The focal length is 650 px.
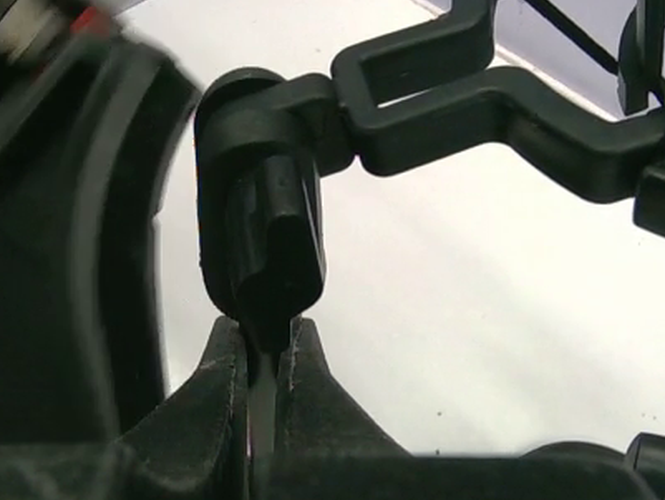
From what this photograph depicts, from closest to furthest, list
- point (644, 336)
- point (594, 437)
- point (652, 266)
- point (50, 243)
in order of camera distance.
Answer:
point (50, 243) → point (594, 437) → point (644, 336) → point (652, 266)

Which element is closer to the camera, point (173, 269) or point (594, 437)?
point (594, 437)

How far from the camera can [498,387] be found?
40.6 cm

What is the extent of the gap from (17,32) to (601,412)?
1.264 feet

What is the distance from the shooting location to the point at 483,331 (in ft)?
1.396

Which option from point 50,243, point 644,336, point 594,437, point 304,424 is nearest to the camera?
point 304,424

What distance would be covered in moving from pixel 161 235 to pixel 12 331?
33.2 centimetres

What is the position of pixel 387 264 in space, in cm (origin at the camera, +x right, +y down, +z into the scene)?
(3.7, 1.0, 44.9)

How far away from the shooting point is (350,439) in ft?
0.265

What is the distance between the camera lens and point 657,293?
1.469 ft

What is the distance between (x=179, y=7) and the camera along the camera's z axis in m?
0.583

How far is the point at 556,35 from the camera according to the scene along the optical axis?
0.536m

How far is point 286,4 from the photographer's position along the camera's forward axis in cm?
59.1

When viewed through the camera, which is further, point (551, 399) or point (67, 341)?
point (551, 399)

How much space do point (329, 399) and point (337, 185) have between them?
15.49 inches

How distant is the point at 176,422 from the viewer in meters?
0.087

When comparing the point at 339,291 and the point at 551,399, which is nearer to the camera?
the point at 551,399

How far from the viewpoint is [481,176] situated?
0.494 meters

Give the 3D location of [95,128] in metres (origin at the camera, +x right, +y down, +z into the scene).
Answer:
(-0.042, -0.022, 0.114)

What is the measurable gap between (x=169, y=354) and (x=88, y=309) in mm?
293

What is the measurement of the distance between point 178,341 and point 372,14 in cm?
35.0

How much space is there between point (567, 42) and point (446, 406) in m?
0.319

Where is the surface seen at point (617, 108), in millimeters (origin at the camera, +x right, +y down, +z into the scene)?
(227, -113, 529)
